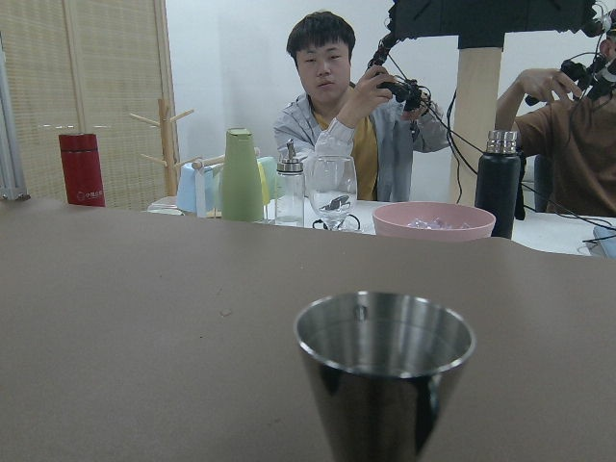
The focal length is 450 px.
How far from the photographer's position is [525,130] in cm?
141.2

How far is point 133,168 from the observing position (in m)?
1.853

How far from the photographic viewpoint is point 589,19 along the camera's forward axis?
952mm

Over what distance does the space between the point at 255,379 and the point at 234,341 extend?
54 mm

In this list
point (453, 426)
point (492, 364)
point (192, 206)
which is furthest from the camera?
point (192, 206)

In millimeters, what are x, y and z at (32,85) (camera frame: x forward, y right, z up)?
(1396, -865, 465)

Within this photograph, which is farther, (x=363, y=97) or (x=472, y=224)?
(x=363, y=97)

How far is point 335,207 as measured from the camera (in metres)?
0.693

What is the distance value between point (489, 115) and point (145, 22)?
1406 millimetres

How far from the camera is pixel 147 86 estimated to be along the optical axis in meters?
1.838

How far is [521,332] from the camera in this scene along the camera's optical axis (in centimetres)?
34.9

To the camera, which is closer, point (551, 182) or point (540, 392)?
point (540, 392)

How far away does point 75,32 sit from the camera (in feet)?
5.047

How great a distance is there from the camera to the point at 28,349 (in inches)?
12.98

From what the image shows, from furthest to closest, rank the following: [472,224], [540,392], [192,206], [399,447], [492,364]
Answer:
[192,206]
[472,224]
[492,364]
[540,392]
[399,447]

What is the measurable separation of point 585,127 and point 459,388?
4.466 feet

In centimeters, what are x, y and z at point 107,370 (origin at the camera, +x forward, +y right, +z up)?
(30.4, -13.7, -9.3)

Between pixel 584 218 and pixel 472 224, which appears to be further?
pixel 584 218

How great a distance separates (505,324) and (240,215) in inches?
18.67

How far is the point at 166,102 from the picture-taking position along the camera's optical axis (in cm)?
105.3

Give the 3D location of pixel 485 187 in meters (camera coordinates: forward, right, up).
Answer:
(0.800, 0.316, 0.083)

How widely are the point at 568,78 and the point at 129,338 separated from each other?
1.147m

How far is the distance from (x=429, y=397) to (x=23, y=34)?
166.8 centimetres
